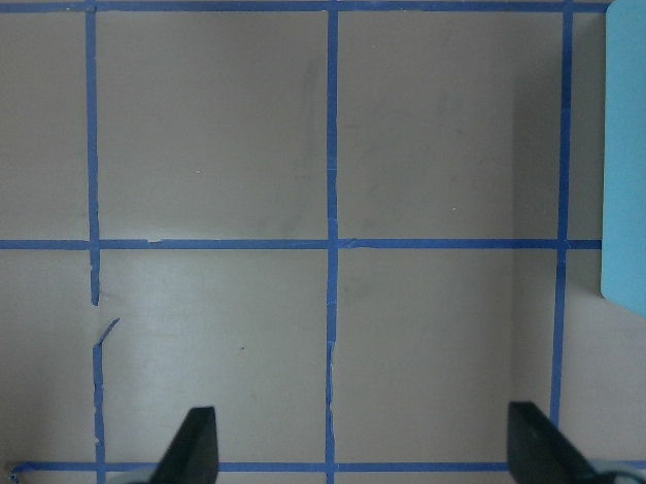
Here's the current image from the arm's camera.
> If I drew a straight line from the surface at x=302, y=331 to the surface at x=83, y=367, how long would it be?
Approximately 9.2in
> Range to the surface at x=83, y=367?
Approximately 19.9in
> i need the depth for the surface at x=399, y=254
Approximately 19.5in
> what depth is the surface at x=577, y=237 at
Approximately 19.4in
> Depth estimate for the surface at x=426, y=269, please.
Approximately 19.5in
